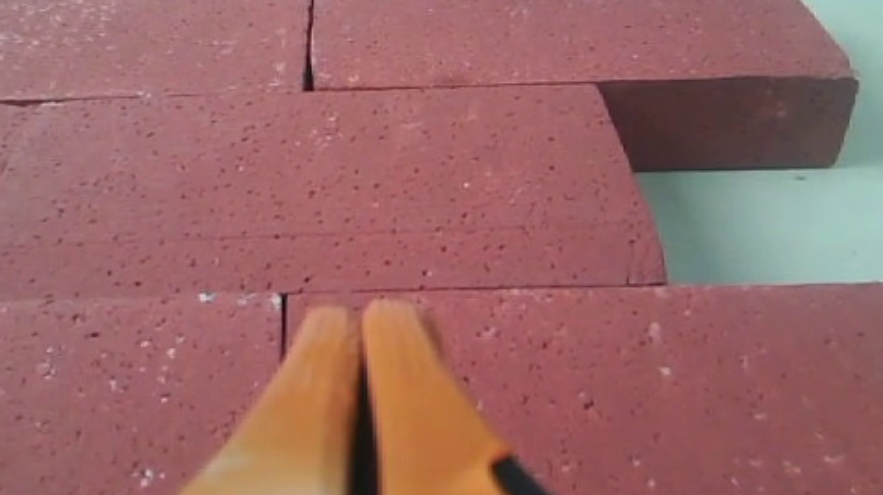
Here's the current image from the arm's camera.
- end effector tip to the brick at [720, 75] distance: 0.318m
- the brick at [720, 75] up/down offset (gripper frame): down: 0.043m
